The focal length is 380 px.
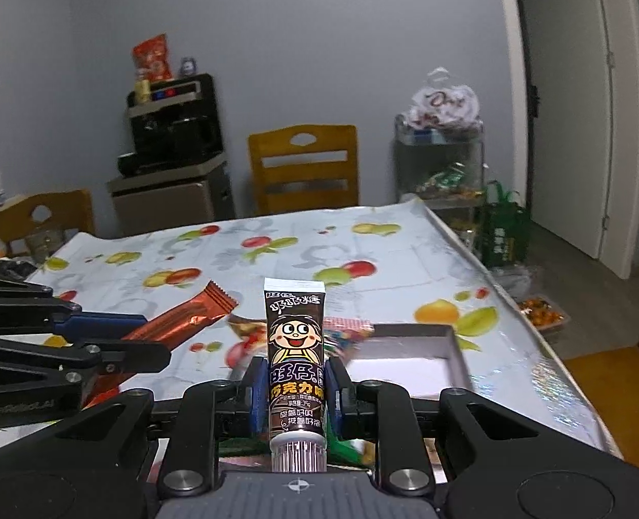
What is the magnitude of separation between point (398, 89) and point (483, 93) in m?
0.390

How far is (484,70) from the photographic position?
142.1 centimetres

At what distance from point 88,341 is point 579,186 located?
2738 mm

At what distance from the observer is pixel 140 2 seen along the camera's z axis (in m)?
1.304

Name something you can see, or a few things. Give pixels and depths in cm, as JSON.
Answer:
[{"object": "dark brown chocolate tube", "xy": [295, 360], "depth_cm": 14.2}, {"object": "cabinet", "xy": [172, 134], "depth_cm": 139.1}, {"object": "bar", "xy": [182, 324], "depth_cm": 20.7}, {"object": "white bag", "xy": [443, 106], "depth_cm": 127.7}]

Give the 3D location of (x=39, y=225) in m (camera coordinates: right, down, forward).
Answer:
(-0.793, -0.105, 0.877)

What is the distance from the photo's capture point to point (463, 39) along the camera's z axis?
1.369m

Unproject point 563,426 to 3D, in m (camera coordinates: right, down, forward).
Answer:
(0.186, 0.122, 0.225)

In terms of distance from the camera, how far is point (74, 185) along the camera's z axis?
1537 mm

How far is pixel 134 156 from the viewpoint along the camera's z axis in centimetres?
136.1

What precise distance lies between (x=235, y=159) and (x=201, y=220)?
1.311 ft

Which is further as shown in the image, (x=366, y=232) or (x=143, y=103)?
(x=143, y=103)

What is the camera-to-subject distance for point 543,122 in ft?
7.596

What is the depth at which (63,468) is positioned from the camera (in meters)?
0.046

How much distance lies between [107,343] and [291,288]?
9.5 cm

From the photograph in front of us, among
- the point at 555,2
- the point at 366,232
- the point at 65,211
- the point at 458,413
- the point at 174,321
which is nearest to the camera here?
the point at 458,413

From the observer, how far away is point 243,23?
1.366 metres

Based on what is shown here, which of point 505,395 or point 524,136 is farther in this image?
point 524,136
